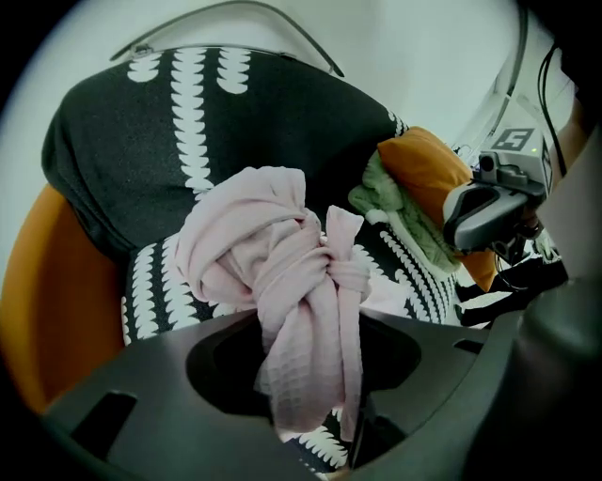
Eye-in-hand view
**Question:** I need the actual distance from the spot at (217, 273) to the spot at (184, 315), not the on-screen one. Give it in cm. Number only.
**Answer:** 14.5

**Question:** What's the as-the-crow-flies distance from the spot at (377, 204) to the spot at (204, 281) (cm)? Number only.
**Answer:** 39.6

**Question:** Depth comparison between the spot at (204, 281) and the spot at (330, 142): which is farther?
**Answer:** spot at (330, 142)

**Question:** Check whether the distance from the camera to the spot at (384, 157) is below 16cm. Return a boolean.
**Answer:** false

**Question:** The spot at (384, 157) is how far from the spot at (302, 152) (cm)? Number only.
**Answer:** 20.5

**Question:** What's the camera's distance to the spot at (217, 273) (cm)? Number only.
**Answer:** 9.8

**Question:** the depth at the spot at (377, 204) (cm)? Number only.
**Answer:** 34.7

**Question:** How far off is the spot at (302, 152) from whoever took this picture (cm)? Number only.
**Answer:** 26.1

